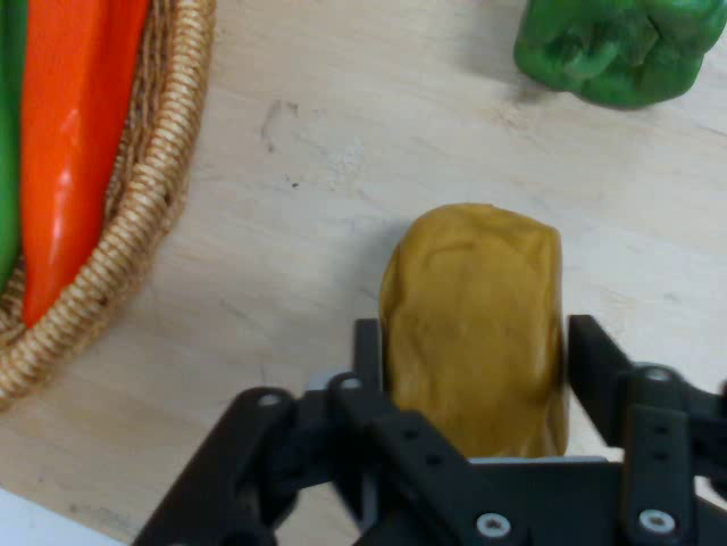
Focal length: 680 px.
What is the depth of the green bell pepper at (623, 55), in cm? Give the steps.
Actual size ~ 6.5 cm
Endpoints: (514, 55), (704, 55)
Size in pixels = 704 - 514 = 190 px
Depth = focal length * actual size / size in pixels = 680 * 6.5 / 190 = 23.3 cm
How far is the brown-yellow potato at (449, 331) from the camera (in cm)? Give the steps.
Actual size ~ 4.8 cm
Endpoints: (382, 334), (562, 327)
Size in pixels = sqrt((562 - 382)**2 + (334 - 327)**2) = 180 px
Depth = focal length * actual size / size in pixels = 680 * 4.8 / 180 = 18.1 cm
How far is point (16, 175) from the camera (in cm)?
22.7
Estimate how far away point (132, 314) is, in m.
0.24
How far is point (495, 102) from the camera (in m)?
0.27
